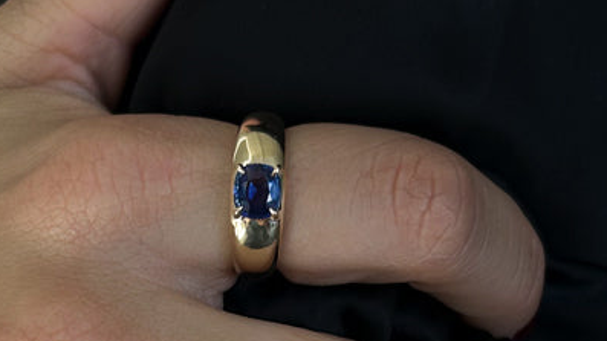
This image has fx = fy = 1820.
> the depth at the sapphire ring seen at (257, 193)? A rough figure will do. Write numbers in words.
twenty-one centimetres
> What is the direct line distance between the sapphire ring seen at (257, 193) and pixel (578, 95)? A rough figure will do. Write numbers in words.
five centimetres
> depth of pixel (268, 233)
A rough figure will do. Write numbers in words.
twenty-one centimetres
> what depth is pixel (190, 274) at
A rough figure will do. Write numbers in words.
twenty-two centimetres
